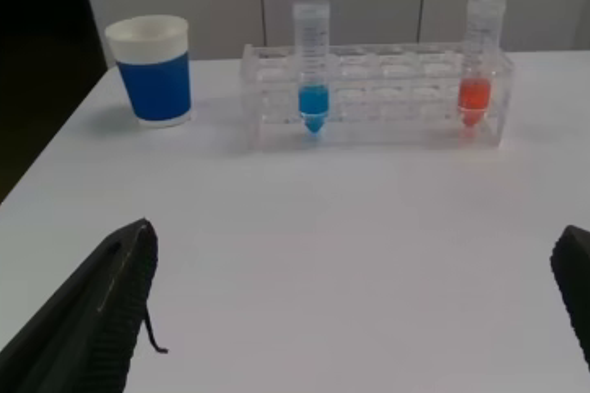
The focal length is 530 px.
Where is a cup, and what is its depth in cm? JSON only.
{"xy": [145, 38], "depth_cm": 52.0}
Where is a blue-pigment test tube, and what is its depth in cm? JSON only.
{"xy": [308, 10], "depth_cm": 43.9}
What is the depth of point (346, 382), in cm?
29.7
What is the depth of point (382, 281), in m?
0.357
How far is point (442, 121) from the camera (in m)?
0.489
